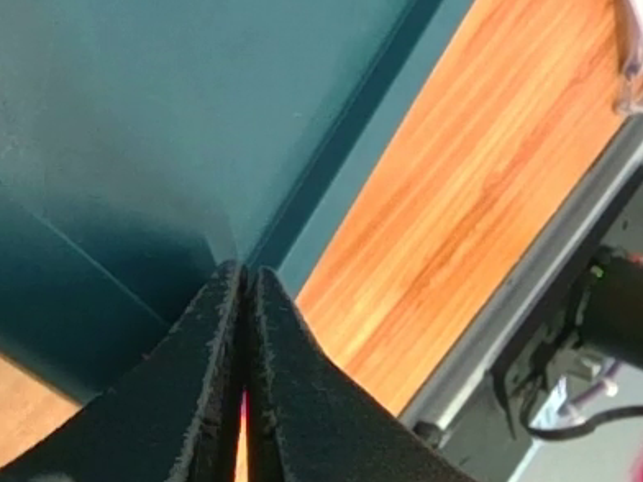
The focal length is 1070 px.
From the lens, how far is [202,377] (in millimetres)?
104

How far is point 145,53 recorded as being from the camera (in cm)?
13.1

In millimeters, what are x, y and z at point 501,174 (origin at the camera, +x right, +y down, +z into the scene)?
(95, -36, 576)

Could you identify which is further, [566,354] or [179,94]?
[566,354]

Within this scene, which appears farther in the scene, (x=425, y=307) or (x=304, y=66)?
(x=425, y=307)

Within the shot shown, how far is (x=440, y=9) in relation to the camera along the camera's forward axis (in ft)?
0.537

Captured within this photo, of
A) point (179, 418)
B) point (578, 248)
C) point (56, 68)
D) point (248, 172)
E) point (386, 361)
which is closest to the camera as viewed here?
point (179, 418)

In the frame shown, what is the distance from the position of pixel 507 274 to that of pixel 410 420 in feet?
0.354

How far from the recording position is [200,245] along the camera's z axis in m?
0.143

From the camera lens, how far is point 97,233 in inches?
5.11

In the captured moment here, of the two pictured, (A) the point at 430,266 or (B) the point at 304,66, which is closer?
(B) the point at 304,66

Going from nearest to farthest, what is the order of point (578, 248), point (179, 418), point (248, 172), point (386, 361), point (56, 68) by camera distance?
1. point (179, 418)
2. point (56, 68)
3. point (248, 172)
4. point (386, 361)
5. point (578, 248)

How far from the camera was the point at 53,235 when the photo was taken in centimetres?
12.5

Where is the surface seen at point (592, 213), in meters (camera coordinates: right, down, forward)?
(0.164, -0.018, 0.665)

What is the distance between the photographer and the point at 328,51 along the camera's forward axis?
0.504 ft

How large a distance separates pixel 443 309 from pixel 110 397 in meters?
0.482

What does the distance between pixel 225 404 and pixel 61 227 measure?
0.039 m

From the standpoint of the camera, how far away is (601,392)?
74.2cm

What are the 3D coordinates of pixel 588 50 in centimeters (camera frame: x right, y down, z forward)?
(15.1, -11.0, 61.4)

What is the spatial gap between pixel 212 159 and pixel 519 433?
22.29 inches

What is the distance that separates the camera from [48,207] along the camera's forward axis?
124 millimetres

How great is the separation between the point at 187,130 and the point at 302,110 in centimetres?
2.1

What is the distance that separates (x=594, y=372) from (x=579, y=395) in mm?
19
